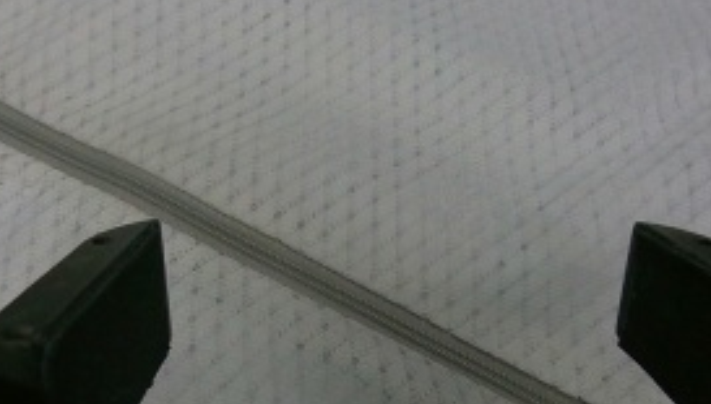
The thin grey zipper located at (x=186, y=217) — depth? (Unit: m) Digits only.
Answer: 0.171
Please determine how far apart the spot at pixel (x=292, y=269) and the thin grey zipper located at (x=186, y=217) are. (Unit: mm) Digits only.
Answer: 37
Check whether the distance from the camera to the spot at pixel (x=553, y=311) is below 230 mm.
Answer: Yes.
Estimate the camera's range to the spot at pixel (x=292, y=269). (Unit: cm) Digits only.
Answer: 16.6
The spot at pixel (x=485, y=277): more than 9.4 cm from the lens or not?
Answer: Yes.
